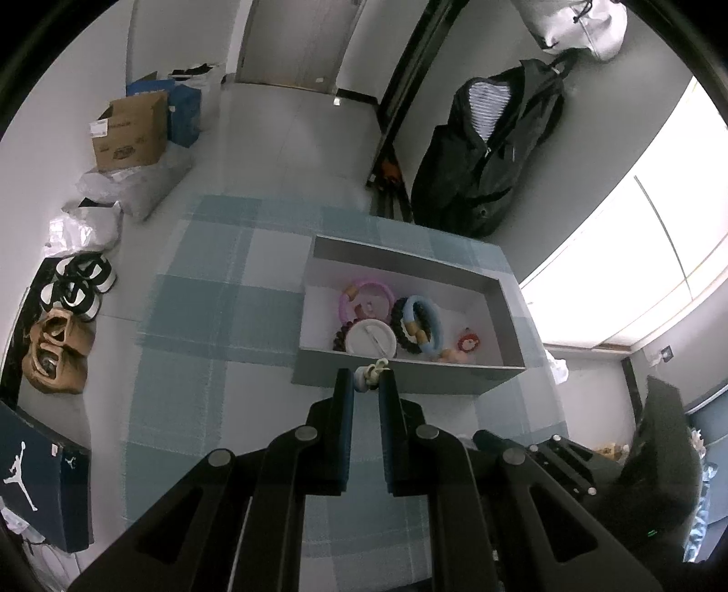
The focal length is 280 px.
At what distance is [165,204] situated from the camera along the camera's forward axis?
749 millimetres

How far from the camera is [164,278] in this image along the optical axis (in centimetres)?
20.4

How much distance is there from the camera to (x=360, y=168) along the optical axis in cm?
120.8

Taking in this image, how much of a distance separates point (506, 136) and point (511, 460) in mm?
530

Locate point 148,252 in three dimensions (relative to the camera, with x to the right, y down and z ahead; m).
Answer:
(-0.642, -0.173, 0.644)

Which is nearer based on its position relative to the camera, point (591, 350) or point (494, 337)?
point (494, 337)

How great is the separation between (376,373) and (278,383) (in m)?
0.109

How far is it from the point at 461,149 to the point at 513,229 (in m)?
0.199

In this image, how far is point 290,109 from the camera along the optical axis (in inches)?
56.42

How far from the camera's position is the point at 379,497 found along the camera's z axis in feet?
0.565

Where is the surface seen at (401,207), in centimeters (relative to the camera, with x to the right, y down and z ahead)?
(15.3, -41.4, 106.9)

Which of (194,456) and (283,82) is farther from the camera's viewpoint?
(283,82)

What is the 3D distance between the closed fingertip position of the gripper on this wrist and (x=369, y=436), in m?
0.091

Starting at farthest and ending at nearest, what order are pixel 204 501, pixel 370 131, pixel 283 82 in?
pixel 283 82
pixel 370 131
pixel 204 501

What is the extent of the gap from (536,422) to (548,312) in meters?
0.470

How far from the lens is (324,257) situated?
0.221m

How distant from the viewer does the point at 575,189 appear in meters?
0.353

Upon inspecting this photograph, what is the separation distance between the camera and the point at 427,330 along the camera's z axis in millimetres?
259

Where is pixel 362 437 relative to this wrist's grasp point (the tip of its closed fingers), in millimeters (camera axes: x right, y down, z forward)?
(0, 61, 65)

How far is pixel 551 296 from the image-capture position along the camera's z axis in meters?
0.540

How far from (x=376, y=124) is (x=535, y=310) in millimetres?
1736

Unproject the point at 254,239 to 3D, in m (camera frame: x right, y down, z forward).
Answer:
(-0.111, -0.071, 0.263)

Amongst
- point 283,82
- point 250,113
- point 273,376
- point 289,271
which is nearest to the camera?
point 273,376

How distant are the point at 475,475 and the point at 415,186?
0.665m

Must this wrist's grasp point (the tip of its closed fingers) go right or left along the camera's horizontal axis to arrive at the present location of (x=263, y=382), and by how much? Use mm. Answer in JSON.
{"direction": "left", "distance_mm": 74}

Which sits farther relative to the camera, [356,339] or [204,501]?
[356,339]

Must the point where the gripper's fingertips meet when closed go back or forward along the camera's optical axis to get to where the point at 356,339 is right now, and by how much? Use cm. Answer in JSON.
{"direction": "forward", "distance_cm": 8.8}
